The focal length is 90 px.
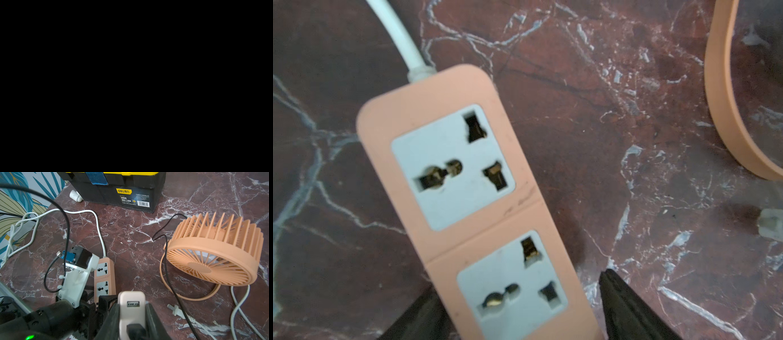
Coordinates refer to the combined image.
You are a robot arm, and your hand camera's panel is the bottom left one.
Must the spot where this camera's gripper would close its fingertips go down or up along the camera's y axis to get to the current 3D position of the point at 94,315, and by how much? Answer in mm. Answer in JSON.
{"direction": "down", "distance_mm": 47}

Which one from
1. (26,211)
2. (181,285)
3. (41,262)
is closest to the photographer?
(181,285)

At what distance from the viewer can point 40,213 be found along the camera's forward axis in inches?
20.16

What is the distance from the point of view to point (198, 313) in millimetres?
213

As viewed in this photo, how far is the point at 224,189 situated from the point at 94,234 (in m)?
0.47

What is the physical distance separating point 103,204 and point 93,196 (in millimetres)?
46

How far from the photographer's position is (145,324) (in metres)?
0.08

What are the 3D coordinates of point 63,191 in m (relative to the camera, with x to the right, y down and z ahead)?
(-0.371, -0.321, 0.510)

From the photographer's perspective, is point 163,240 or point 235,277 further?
point 163,240

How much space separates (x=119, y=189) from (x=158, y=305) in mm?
331

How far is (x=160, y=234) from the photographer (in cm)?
30.1

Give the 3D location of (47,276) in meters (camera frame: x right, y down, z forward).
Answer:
(-0.302, 0.074, 0.337)

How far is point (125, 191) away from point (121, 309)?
31.0 centimetres

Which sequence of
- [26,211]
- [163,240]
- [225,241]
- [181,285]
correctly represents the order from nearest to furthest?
[225,241], [181,285], [163,240], [26,211]

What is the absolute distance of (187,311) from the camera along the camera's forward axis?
0.22 meters

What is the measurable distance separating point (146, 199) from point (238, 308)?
1.079ft

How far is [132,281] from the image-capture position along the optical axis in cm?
26.9

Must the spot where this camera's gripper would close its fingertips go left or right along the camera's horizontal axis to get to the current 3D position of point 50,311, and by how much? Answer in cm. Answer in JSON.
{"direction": "left", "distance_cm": 12.1}

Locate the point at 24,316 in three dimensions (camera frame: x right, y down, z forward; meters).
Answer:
(-0.142, 0.077, 0.124)

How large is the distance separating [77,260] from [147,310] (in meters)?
0.14

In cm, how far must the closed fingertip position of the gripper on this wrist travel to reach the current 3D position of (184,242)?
11.7

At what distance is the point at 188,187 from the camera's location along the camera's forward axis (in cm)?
34.2

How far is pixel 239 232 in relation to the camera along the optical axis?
0.419 ft

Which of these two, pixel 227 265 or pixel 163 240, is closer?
pixel 227 265

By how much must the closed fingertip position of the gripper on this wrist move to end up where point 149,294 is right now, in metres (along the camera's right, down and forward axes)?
(0.044, 0.047, 0.153)

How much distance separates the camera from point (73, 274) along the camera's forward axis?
0.18m
